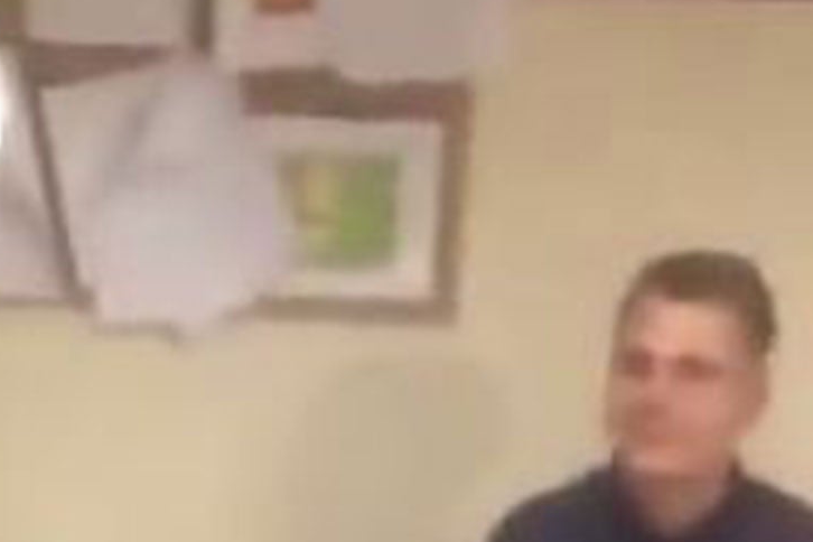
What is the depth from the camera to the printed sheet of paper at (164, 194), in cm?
372.9
